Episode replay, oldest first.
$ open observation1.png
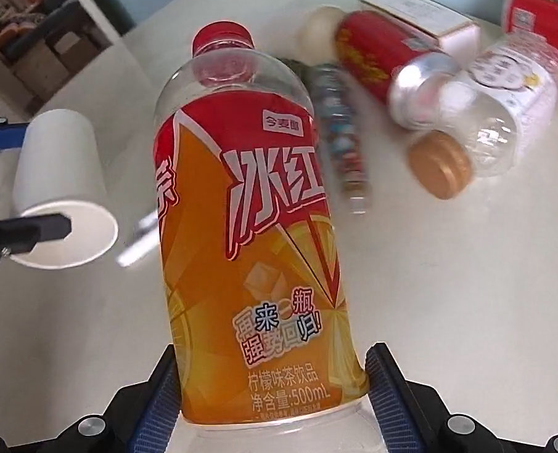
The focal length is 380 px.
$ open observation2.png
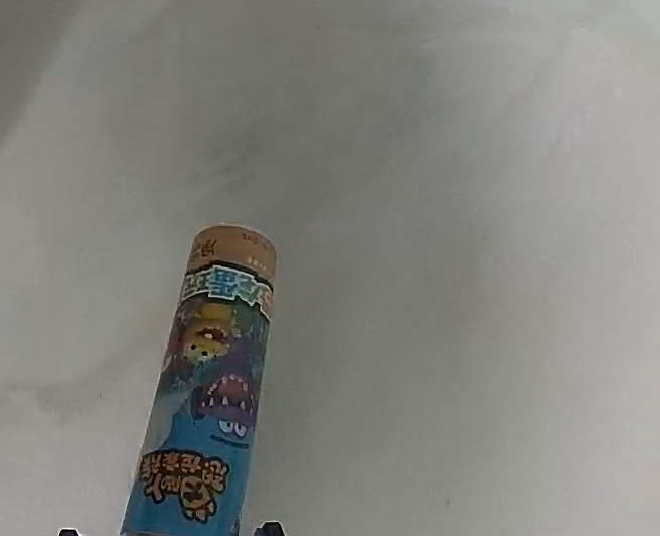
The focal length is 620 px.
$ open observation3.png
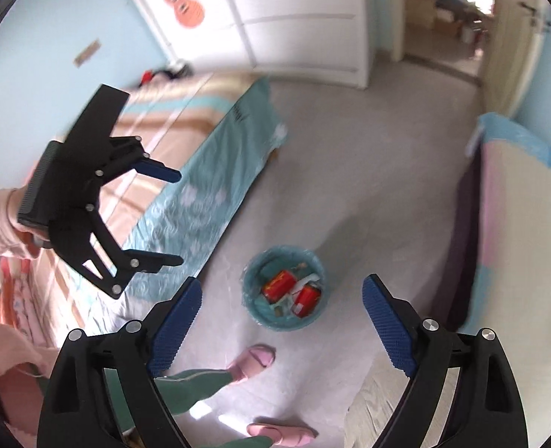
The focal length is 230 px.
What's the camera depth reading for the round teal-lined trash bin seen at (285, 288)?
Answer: Approximately 72.6 centimeters
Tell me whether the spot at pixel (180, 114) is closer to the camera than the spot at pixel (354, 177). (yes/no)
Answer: Yes
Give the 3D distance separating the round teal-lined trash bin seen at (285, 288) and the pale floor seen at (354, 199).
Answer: Approximately 49.0 centimeters
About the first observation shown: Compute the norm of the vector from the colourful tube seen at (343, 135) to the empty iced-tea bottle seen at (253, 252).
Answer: Approximately 17.3 centimeters
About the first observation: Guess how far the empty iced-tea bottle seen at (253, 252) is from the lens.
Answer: Approximately 11.0 centimeters
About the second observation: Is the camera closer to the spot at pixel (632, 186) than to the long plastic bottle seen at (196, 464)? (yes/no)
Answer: No
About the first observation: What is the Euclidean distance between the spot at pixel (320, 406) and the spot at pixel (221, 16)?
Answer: Approximately 55.8 centimeters
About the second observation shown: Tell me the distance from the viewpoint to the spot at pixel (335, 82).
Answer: Approximately 22.0 centimeters
